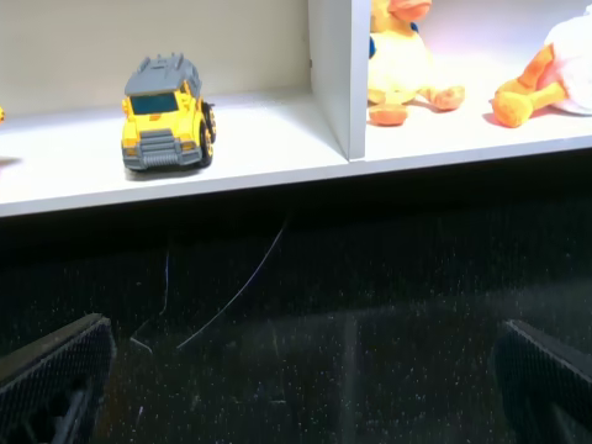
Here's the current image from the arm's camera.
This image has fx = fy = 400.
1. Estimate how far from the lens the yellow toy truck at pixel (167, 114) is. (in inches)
11.0 inches.
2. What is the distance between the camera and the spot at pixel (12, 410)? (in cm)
6.5 centimetres.
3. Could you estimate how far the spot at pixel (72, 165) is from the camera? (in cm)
32.3 centimetres.
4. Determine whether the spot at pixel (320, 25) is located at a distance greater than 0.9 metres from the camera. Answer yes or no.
No.
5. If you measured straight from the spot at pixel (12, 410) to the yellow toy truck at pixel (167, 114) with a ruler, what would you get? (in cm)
24.4 centimetres.
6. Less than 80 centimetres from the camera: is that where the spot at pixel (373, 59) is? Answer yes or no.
Yes.
